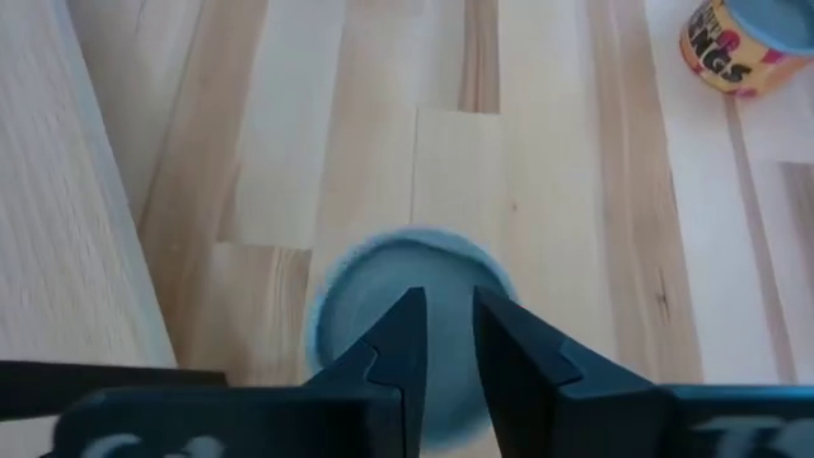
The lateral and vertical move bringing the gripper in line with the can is 157 millimetres to the right and 70 millimetres up.
